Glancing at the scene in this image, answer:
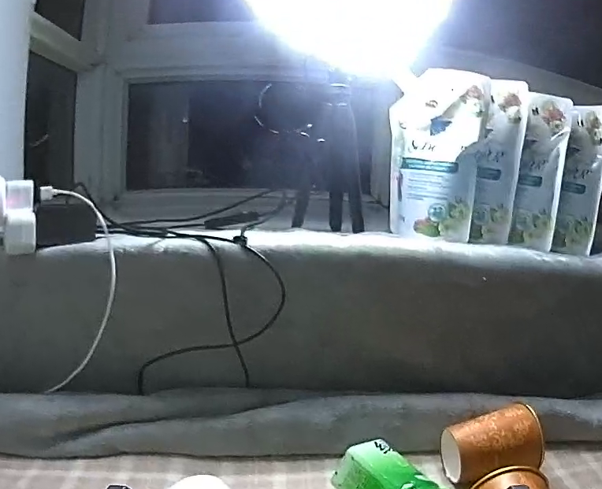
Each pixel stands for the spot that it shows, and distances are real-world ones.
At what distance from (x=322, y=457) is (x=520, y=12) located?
136.0 cm

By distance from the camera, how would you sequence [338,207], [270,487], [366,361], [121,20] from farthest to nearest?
[121,20] > [338,207] > [366,361] > [270,487]

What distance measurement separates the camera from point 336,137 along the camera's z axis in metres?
0.534

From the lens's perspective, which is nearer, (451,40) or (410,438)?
(410,438)

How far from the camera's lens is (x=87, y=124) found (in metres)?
1.098

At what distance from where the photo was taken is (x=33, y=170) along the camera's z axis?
0.916 meters

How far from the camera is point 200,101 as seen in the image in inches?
47.66

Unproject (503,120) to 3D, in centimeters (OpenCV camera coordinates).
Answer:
(25.8, -17.5, 58.8)

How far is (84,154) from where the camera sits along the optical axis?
1105 millimetres

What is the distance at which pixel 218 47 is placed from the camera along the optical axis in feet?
3.798

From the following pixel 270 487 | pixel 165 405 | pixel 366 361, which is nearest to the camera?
pixel 270 487

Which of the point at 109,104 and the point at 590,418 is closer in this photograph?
the point at 590,418

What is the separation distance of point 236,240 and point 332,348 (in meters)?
0.142

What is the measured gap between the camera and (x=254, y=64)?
117.1cm

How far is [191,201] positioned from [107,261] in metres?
0.792

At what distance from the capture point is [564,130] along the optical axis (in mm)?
583

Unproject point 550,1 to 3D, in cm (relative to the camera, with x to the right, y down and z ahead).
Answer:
(72.9, -79.5, 122.1)

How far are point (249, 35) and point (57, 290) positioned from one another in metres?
0.926

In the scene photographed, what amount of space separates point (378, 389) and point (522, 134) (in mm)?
377

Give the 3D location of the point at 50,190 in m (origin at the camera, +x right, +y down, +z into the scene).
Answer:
(-0.279, -0.074, 0.495)

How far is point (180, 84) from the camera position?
3.925 feet

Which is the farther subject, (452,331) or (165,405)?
(452,331)

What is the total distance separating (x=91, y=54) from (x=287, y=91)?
1.657ft
